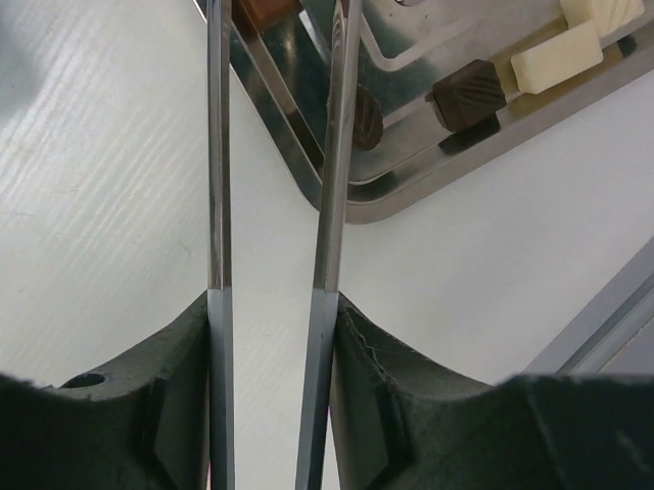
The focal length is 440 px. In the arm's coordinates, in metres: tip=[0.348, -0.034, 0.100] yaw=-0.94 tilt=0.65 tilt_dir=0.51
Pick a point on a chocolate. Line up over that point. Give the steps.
Chocolate: pixel (467, 96)
Where the gripper would land: (258, 235)
Offset right in the image ≈ 0.099 m
Offset up in the image ≈ 0.071 m
Image right, in the arm's axes = (cos(yaw), sin(yaw)) = (cos(-0.94), sin(-0.94)) = (0.590, -0.808)
Image up, in the arm's axes = (-sin(yaw), cos(yaw)) = (0.808, 0.590)
Move = offset right × image right + offset up × image up = 0.099 × (0.590, -0.808) + 0.071 × (0.808, 0.590) = (0.116, -0.038) m
New position = tip + move = (0.348, -0.034) + (0.116, -0.038) = (0.464, -0.072) m
Length of the move = √(0.116² + (-0.038)²) = 0.122 m
Lined up before the move (within 0.02 m)? 0.122 ≥ 0.02, so no
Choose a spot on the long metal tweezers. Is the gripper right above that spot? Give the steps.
Long metal tweezers: pixel (322, 295)
Where the gripper would land: (258, 235)
Offset right in the image ≈ 0.013 m
Offset up in the image ≈ 0.007 m (as if seen from straight overhead; perspective puts the point's pixel below the landing spot)
Image right, in the arm's axes = (cos(yaw), sin(yaw)) = (cos(-0.94), sin(-0.94)) = (0.590, -0.808)
Image up, in the arm's axes = (-sin(yaw), cos(yaw)) = (0.808, 0.590)
Move = offset right × image right + offset up × image up = 0.013 × (0.590, -0.808) + 0.007 × (0.808, 0.590) = (0.013, -0.006) m
New position = tip + move = (0.348, -0.034) + (0.013, -0.006) = (0.361, -0.040) m
Length of the move = √(0.013² + (-0.006)²) = 0.014 m
Lined up (within 0.02 m)? 0.014 < 0.02, so yes
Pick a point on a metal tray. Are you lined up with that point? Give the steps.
Metal tray: pixel (424, 36)
Where the gripper would land: (258, 235)
Offset right in the image ≈ 0.082 m
Offset up in the image ≈ 0.101 m
Image right, in the arm's axes = (cos(yaw), sin(yaw)) = (cos(-0.94), sin(-0.94)) = (0.590, -0.808)
Image up, in the arm's axes = (-sin(yaw), cos(yaw)) = (0.808, 0.590)
Move = offset right × image right + offset up × image up = 0.082 × (0.590, -0.808) + 0.101 × (0.808, 0.590) = (0.130, -0.007) m
New position = tip + move = (0.348, -0.034) + (0.130, -0.007) = (0.478, -0.041) m
Length of the move = √(0.130² + (-0.007)²) = 0.130 m
Lined up (within 0.02 m)? 0.130 ≥ 0.02, so no
